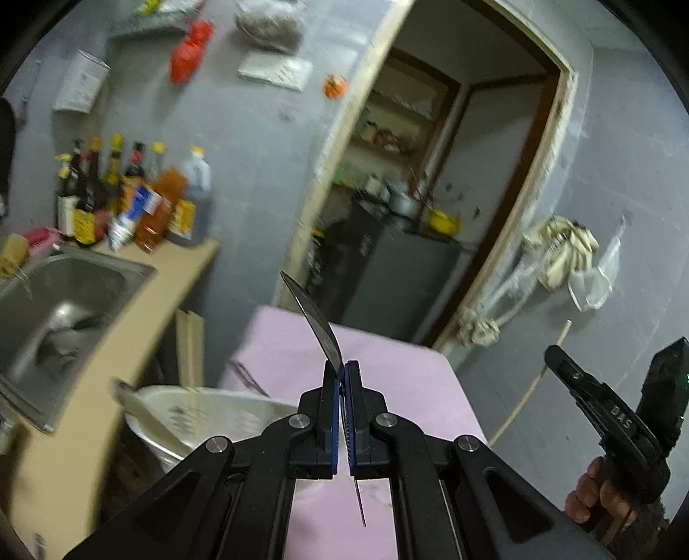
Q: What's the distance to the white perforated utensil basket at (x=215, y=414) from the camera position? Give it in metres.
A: 0.210 metres
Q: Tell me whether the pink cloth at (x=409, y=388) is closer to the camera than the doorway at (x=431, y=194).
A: yes
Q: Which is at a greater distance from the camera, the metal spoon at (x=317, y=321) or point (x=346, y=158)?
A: point (x=346, y=158)
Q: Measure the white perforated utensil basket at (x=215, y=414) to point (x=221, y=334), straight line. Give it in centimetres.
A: 70.2 centimetres
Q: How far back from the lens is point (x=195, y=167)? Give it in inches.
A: 19.7 inches
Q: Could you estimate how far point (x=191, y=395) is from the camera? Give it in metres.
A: 0.191 metres
